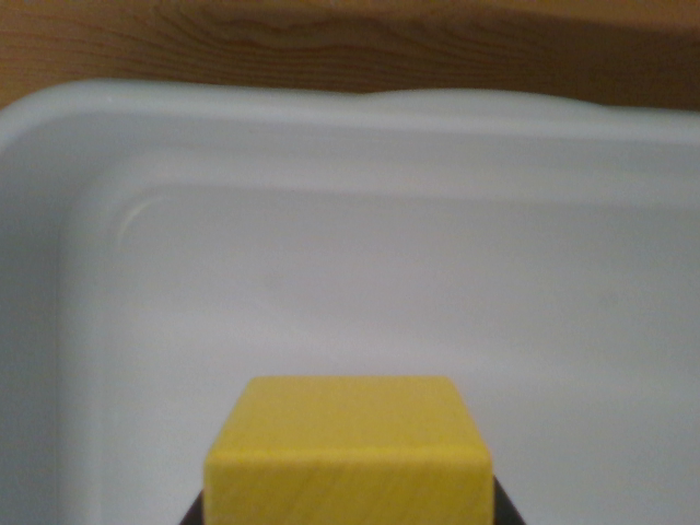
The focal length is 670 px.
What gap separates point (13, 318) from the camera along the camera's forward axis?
438mm

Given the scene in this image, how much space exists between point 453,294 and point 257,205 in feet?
0.514

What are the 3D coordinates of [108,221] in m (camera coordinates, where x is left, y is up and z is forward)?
(0.176, 0.035, 0.481)

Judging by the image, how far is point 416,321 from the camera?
1.615 feet

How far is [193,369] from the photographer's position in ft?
1.625

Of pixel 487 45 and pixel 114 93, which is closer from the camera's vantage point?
pixel 114 93

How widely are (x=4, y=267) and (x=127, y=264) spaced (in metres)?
0.082

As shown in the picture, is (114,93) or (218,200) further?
(218,200)

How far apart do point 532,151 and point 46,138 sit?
1.030 feet

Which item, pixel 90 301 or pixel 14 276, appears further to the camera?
pixel 90 301

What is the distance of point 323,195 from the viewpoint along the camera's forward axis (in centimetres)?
47.9

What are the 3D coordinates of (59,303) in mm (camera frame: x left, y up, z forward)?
(212, -24, 484)

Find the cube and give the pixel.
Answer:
[348, 459]

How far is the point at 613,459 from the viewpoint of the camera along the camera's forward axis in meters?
0.506

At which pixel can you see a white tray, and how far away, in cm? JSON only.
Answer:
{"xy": [328, 252], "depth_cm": 48.5}

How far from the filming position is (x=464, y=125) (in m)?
0.364

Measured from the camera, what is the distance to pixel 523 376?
49.8cm

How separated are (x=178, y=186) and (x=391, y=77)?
17.0cm

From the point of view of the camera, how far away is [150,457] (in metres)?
0.504
